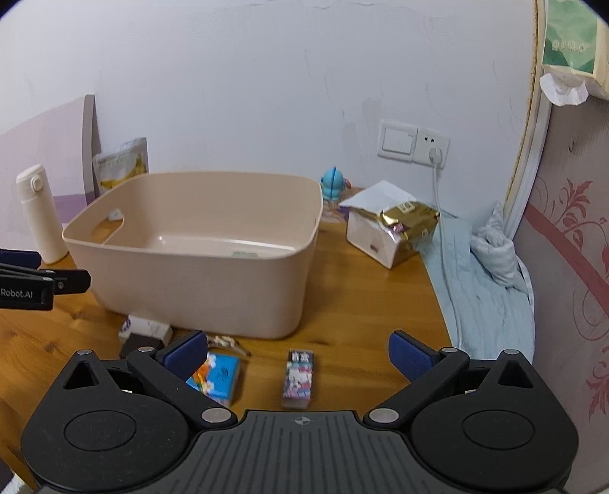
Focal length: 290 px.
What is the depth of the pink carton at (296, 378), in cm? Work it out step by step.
True size ≈ 2.4 cm
Opposite edges: (284, 378), (312, 380)
Size in pixels = √((312 - 284)² + (380 - 378)²) = 28 px
Depth = focal length · true size / size in pixels = 290 · 2.4 / 28 = 24.9 cm
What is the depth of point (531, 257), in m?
0.549
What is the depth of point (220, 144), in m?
0.630
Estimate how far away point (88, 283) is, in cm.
18.0
